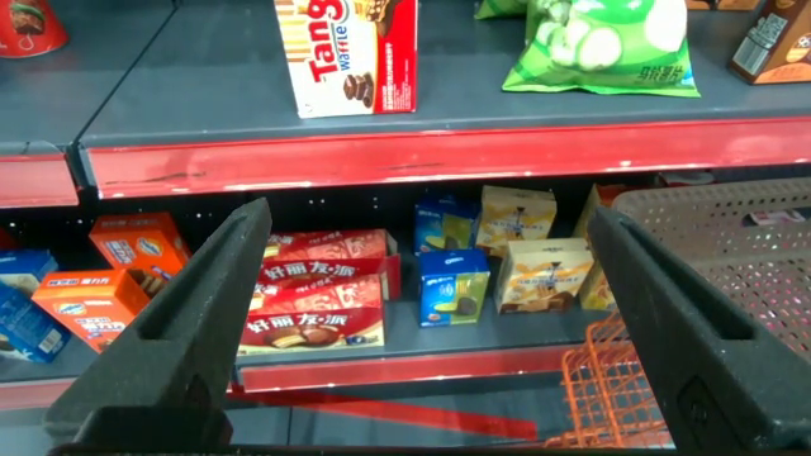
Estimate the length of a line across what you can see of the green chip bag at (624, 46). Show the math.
Real span ≈ 13.1 cm
Edges: (527, 43), (687, 48)
Span in pixels = sqrt((687 - 527)^2 + (48 - 43)^2) = 160 px
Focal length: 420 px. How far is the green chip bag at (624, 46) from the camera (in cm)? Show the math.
Depth = focal length * real span / span in pixels = 420 * 13.1 / 160 = 34.4 cm
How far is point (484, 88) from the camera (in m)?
0.34
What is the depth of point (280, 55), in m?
0.39
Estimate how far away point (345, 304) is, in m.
0.54
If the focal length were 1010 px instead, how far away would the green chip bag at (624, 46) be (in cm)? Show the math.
Depth = focal length * real span / span in pixels = 1010 * 13.1 / 160 = 82.7 cm
